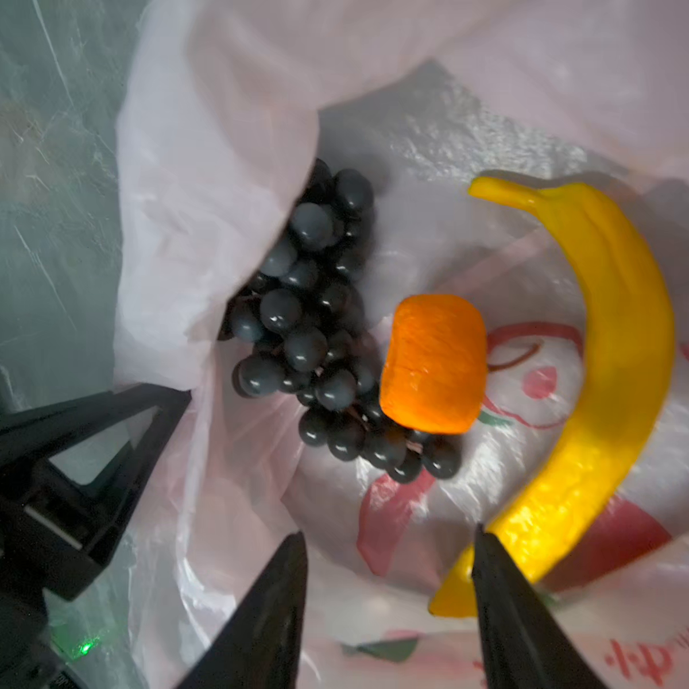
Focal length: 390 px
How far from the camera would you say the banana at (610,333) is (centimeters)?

13.9 centimeters

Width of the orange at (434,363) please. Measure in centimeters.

4.0 centimeters

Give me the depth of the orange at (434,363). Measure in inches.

5.7 inches

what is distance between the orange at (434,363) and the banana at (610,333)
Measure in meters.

0.063 meters

